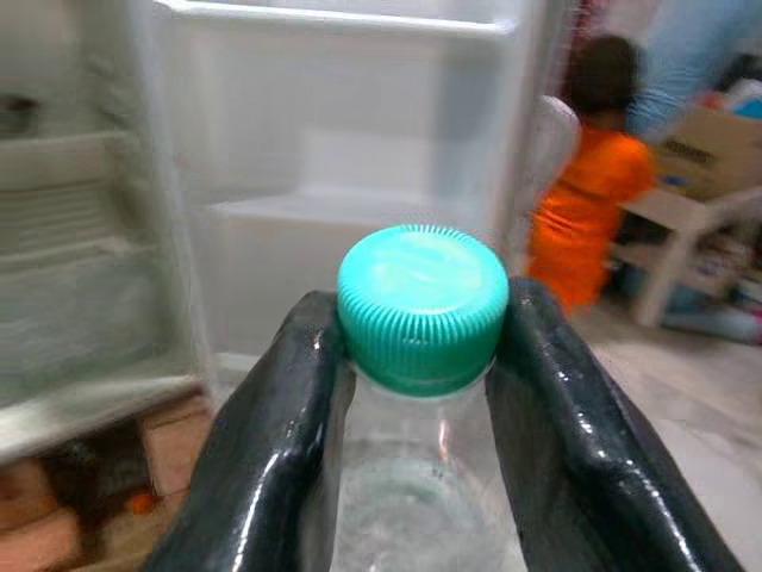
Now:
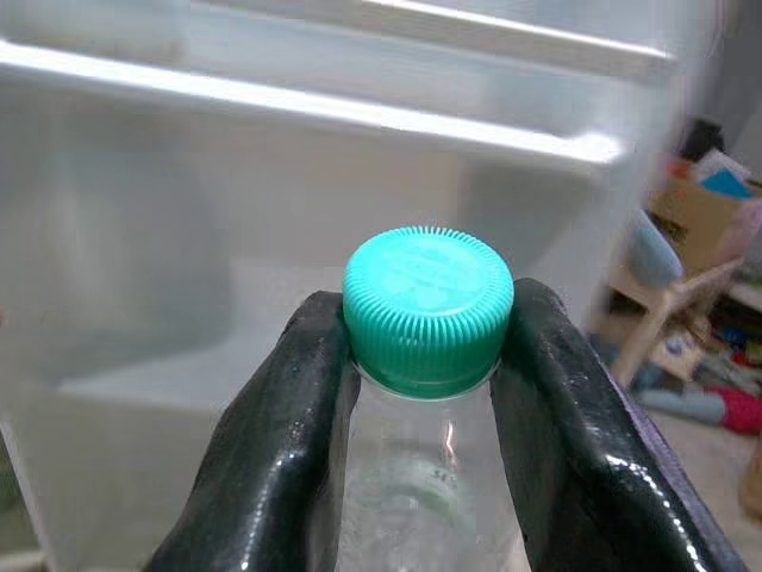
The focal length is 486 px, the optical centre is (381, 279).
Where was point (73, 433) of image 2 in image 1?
[204, 241]
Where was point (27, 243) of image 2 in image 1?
[181, 113]
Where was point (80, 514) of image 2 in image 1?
[208, 305]
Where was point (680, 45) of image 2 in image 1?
out of view
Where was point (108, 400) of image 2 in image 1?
[224, 216]
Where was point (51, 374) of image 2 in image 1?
[192, 199]
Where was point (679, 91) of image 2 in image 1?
out of view
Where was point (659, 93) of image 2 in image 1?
out of view
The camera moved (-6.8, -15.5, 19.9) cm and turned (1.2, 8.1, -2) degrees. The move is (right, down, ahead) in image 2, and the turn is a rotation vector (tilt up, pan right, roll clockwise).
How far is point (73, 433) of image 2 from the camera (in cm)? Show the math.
In image 1: (204, 241)
Lens distortion: small
Corrected for the turn = (204, 241) rotated by (-1.2, -8.1, 2) degrees = (123, 241)
Shift in y = 241 - 433 = -192 px
Pixels from centre = 241 - 279 = -38 px
Depth = (focal length * move down - pixels from centre * move ahead) / shift = (486 * (-15.5) - (-38) * 19.9) / (-192) = (-7533 - (-756.2)) / (-192) = -6776.8 / (-192) = 35.3 cm
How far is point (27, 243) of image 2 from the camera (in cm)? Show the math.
In image 1: (181, 113)
Lens distortion: small
Corrected for the turn = (181, 113) rotated by (-1.2, -8.1, 2) degrees = (103, 104)
Shift in y = 104 - 243 = -139 px
Pixels from centre = 104 - 279 = -175 px
Depth = (focal length * move down - pixels from centre * move ahead) / shift = (486 * (-15.5) - (-175) * 19.9) / (-139) = (-7533 - (-3482.5)) / (-139) = -4050.5 / (-139) = 29.1 cm
